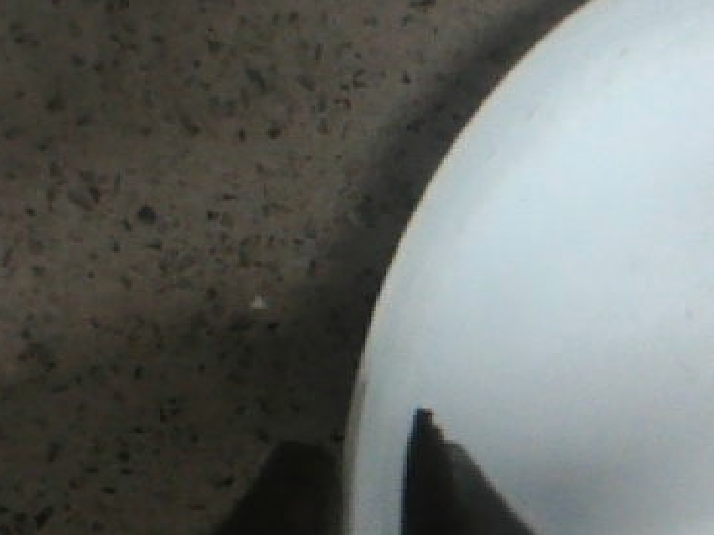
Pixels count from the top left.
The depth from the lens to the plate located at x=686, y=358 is sixteen centimetres.
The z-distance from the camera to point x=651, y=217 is sixteen centimetres.
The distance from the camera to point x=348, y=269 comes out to fifteen centimetres.
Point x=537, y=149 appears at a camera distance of fifteen centimetres.
